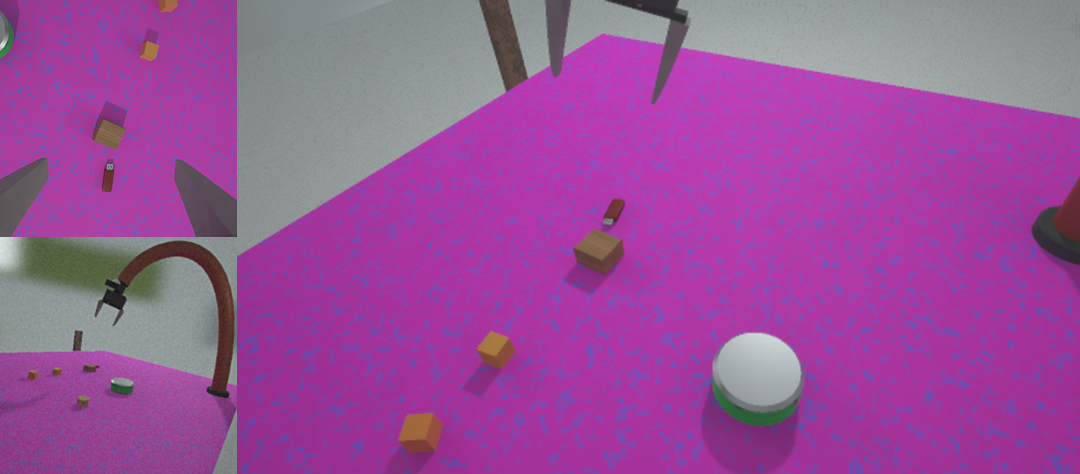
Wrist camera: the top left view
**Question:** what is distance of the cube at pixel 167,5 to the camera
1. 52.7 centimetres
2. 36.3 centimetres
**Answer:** 2

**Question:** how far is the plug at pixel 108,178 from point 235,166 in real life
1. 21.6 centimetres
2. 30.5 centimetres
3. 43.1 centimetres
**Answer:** 2

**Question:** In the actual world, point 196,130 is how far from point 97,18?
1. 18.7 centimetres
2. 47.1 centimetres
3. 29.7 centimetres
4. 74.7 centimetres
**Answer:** 3

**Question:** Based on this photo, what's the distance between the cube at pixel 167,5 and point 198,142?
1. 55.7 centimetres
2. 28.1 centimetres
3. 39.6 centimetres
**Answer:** 2

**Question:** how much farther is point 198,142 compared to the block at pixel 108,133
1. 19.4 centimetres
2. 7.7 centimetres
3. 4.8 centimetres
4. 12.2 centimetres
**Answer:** 2

